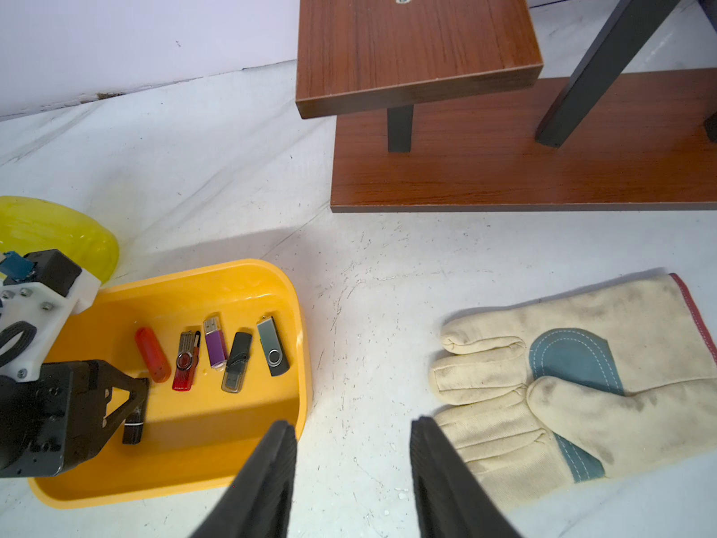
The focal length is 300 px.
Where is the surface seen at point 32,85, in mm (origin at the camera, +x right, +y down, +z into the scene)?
(-466, -244, 411)

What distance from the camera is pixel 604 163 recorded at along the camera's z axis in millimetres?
313

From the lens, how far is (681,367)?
0.867 feet

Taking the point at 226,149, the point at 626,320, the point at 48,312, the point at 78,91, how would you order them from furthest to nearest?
the point at 78,91, the point at 226,149, the point at 626,320, the point at 48,312

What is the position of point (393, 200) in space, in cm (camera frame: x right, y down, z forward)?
(3.8, -7.0, 32.9)

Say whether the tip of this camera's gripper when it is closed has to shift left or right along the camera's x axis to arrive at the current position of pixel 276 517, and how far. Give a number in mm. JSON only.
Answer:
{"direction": "left", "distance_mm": 20}

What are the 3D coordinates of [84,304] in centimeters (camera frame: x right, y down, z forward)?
(-24.0, 2.9, 25.7)

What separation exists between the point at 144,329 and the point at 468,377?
0.339m

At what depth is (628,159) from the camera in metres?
0.311

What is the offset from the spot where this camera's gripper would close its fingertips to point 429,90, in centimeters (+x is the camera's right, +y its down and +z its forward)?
(4.6, -15.3, 9.1)

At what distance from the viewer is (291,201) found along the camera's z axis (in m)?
0.360

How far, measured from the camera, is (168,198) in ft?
1.249

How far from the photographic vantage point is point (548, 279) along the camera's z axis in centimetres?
30.4

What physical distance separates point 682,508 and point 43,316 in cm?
51.3

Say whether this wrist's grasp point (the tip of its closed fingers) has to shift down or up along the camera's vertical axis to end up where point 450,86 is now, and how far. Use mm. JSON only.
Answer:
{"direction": "up", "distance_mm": 154}

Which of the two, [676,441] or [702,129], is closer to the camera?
[676,441]

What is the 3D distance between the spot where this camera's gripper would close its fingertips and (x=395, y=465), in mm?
214

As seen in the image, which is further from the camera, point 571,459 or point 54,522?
point 54,522

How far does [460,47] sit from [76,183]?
0.503 metres

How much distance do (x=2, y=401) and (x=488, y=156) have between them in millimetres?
441

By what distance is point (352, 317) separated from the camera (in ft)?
1.030

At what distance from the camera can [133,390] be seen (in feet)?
0.910

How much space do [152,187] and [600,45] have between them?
0.484m

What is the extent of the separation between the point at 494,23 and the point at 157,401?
41.7 cm

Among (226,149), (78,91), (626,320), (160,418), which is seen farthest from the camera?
(78,91)

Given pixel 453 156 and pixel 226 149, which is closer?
pixel 453 156

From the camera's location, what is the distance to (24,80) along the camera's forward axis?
40.3 centimetres
